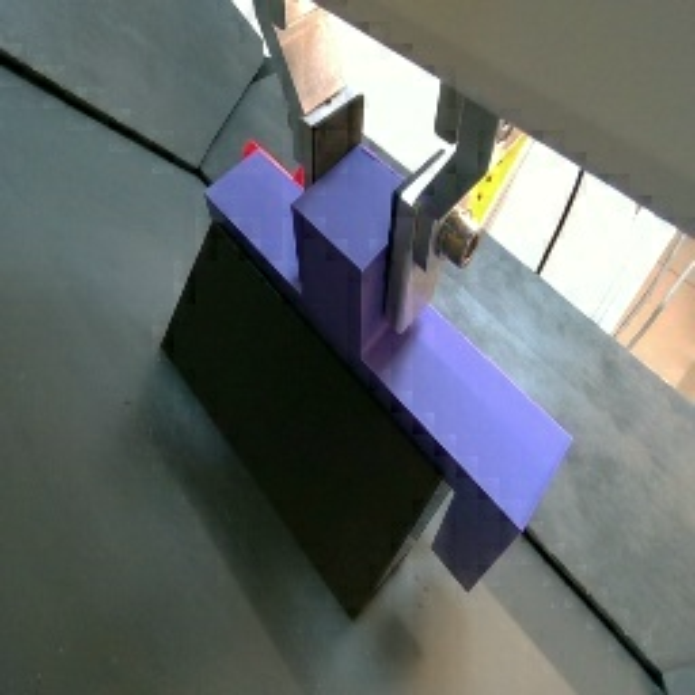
Input: Please tell me the depth of the dark fixture at (272, 462) as seen from the camera. Use m.
Output: 0.160 meters
Input: If I'm looking through this camera, how far away is the spot at (481, 587) (m)?
Output: 0.222 meters
Input: Can you estimate how far the dark fixture at (272, 462) is from the spot at (481, 587) (m)?
Output: 0.132 meters
